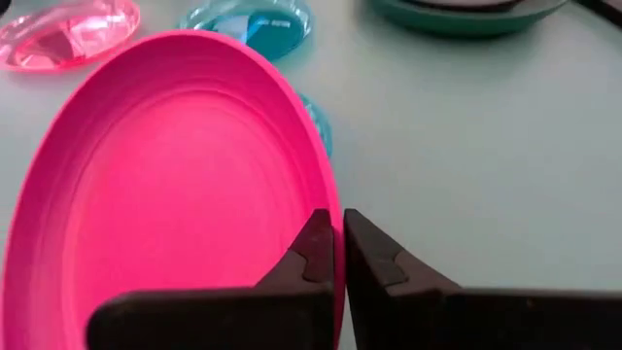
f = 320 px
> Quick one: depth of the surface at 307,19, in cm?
The surface at 307,19 sits about 37.9 cm away.
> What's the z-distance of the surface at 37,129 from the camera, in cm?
Approximately 28.6 cm.
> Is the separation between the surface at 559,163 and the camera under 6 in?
No
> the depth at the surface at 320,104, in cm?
28.8 cm from the camera.
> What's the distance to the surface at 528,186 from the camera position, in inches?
Roughly 8.8 in from the viewpoint.
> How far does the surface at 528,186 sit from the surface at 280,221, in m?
About 0.194 m apart.
